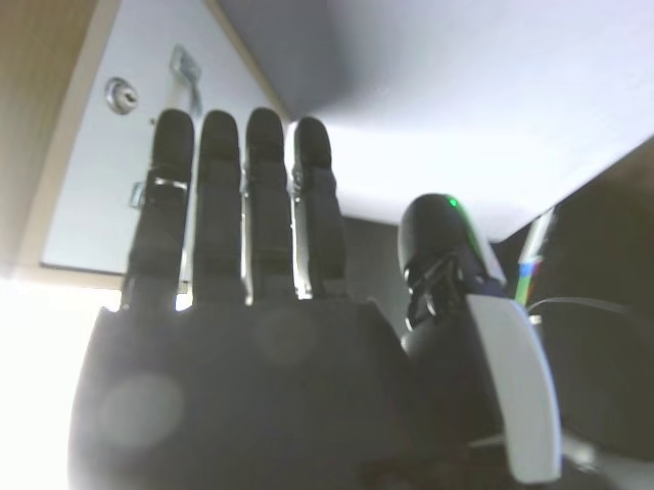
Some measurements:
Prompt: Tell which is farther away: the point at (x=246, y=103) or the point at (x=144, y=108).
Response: the point at (x=246, y=103)

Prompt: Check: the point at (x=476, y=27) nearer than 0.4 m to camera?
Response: yes

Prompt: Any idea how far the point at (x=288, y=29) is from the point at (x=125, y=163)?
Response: about 0.209 m

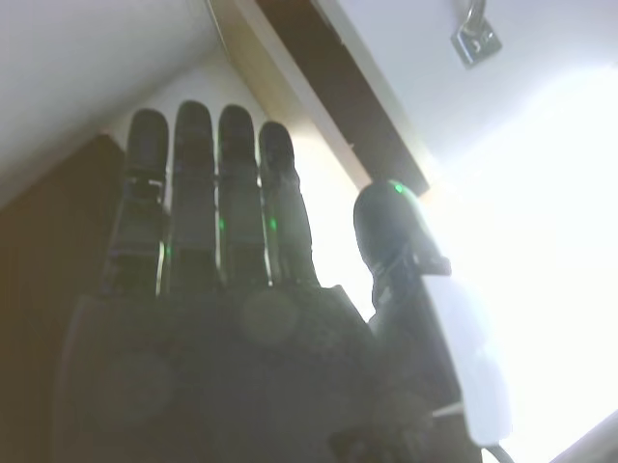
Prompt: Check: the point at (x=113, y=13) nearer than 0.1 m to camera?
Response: no

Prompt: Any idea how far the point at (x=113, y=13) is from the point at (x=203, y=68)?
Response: about 0.138 m

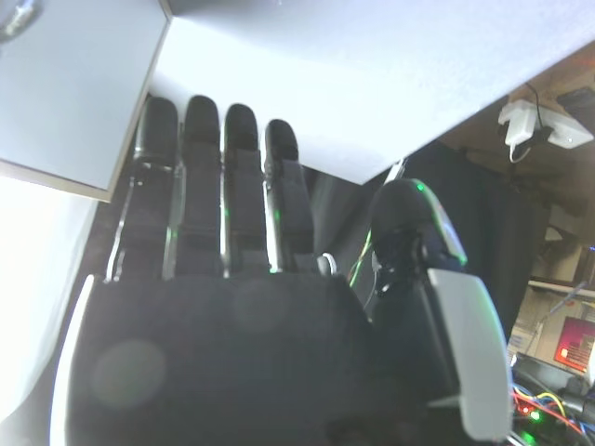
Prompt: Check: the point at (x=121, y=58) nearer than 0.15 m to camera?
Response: no

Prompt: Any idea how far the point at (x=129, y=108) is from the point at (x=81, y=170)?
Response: about 0.102 m

